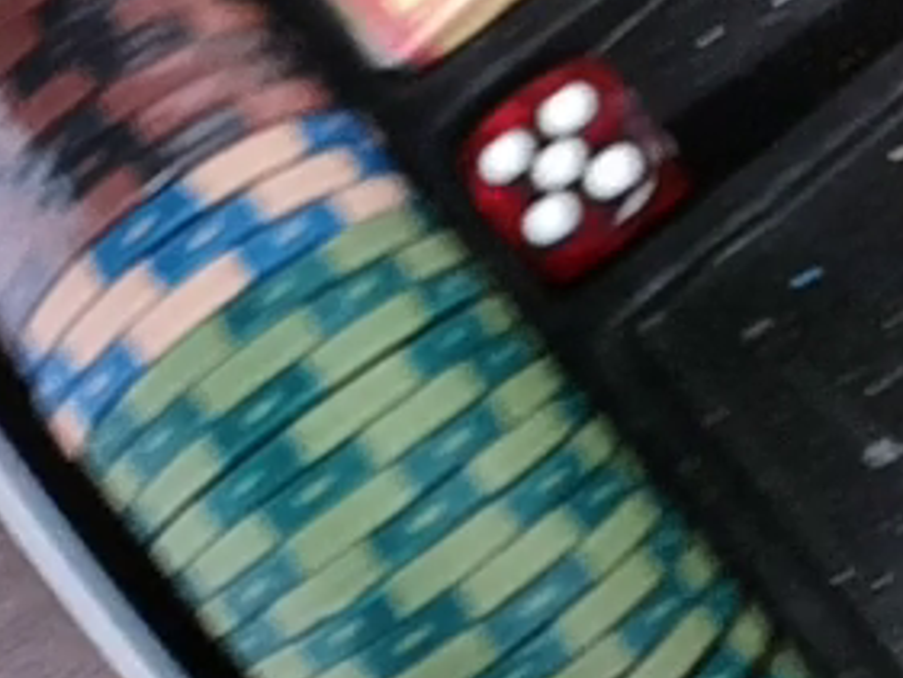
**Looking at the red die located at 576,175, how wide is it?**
0.017 m

